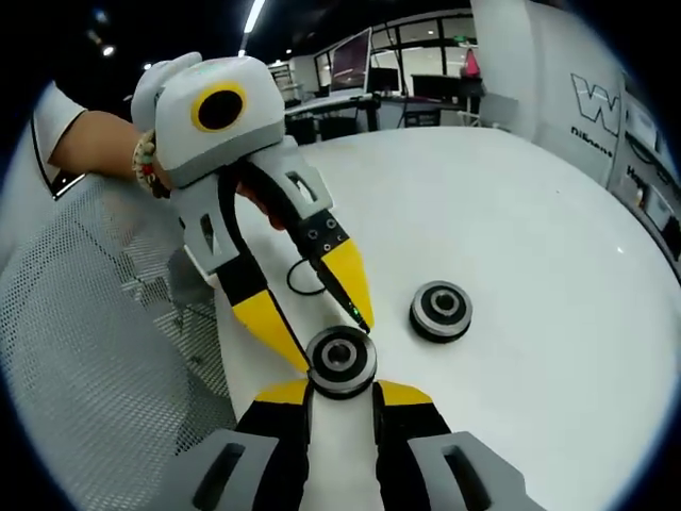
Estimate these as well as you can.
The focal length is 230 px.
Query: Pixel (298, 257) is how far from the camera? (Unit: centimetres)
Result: 21.3 centimetres from the camera.
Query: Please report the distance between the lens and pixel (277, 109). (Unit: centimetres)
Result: It's 9.9 centimetres away.
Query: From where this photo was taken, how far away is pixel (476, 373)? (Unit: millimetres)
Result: Approximately 117 millimetres.
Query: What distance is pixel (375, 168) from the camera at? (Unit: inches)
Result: It's roughly 13.8 inches from the lens.
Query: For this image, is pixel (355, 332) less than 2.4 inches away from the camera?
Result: No
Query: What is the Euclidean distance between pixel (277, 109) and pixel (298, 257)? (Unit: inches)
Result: Estimated: 5.4 inches.
